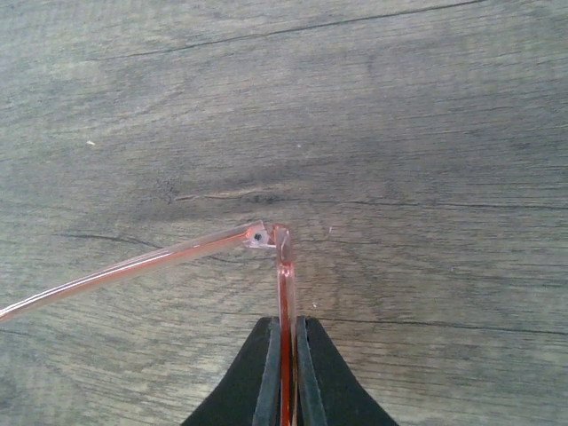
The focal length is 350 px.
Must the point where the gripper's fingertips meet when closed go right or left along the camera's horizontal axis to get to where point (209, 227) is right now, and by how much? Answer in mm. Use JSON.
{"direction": "left", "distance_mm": 31}

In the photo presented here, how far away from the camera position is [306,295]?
0.126 meters

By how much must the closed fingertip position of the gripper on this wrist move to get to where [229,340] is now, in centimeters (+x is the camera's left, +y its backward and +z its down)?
(2.1, -3.4, 1.3)

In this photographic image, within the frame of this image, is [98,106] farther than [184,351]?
Yes

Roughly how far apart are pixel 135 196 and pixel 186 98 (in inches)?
1.94

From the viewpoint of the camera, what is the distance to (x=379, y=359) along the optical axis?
0.116 m

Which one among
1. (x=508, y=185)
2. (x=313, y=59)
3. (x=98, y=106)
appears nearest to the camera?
(x=508, y=185)

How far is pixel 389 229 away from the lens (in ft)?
0.404

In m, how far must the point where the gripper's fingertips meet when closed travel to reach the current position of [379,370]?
0.041

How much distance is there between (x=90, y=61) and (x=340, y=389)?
18.9 cm

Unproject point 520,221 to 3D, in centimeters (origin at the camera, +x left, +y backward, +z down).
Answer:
(-7.9, -11.4, 0.3)

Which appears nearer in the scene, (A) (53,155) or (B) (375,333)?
(B) (375,333)

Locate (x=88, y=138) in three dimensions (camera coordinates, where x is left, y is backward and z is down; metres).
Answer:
(0.092, -0.163, -0.035)

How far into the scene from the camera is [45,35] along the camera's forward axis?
184 mm

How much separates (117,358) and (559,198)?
171mm

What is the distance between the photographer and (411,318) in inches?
4.56

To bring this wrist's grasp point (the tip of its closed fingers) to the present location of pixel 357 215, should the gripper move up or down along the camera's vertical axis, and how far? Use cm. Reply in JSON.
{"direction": "up", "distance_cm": 3.4}

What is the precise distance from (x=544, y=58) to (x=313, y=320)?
0.123m

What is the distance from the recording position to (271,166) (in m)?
0.139

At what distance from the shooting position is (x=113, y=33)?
173 mm

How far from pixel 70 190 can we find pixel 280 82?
108mm

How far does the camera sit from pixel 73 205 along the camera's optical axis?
158 mm

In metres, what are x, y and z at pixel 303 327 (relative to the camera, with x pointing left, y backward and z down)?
(-0.005, -0.085, 0.028)

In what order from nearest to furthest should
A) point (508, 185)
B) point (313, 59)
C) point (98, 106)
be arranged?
point (508, 185), point (313, 59), point (98, 106)

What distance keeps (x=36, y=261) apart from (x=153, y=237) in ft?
0.199

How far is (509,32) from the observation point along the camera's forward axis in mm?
127

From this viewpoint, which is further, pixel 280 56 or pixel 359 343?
pixel 280 56
